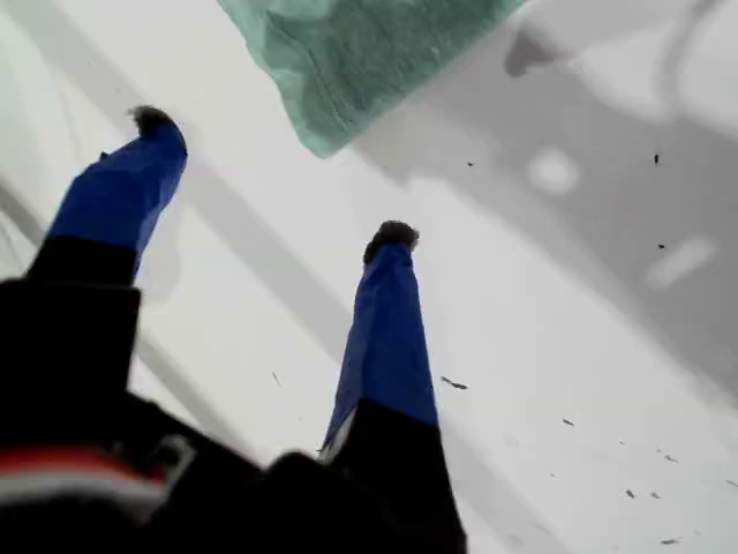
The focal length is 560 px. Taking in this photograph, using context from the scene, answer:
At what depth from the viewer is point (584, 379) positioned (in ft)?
0.693

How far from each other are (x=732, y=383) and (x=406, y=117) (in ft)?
0.451

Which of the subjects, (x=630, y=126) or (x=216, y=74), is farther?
(x=216, y=74)

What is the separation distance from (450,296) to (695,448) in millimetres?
101

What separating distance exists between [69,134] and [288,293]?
0.470 ft

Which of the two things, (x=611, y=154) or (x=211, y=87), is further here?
(x=211, y=87)

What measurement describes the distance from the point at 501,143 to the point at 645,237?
0.172 feet

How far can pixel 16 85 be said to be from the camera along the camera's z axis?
0.975ft

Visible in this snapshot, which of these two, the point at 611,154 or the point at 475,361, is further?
the point at 475,361

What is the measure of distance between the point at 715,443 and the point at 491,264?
9.8 centimetres

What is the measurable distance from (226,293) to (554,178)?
0.175 meters

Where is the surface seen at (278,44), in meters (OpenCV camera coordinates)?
(-0.030, -0.080, 0.197)

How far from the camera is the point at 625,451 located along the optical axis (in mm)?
218

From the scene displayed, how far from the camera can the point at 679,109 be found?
0.503 ft

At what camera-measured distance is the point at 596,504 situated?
0.784 feet

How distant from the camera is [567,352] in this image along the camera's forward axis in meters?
0.209

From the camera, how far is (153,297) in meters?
0.324

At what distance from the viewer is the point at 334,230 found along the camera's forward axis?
0.763ft

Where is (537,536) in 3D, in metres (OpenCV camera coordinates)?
(0.081, 0.121, 0.267)

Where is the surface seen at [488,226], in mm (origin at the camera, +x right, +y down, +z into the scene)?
(43, -18, 198)

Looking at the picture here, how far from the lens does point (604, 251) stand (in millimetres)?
183
